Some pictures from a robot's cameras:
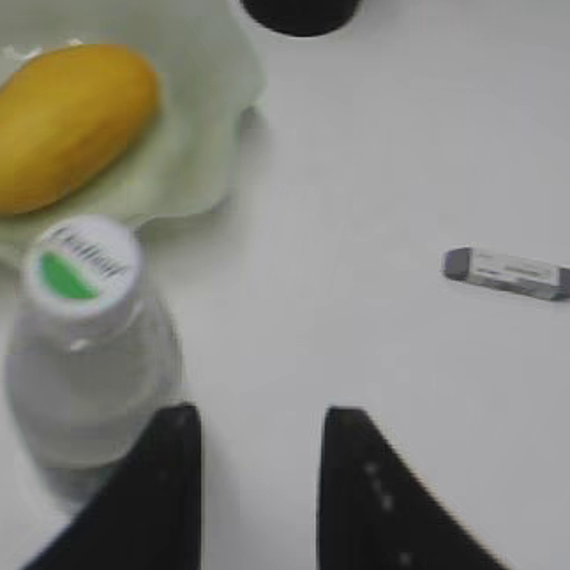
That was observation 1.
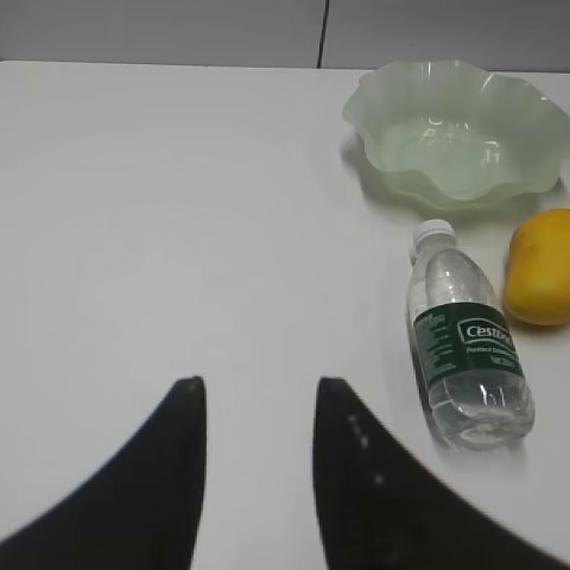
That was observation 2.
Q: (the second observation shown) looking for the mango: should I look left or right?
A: right
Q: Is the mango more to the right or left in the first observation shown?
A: left
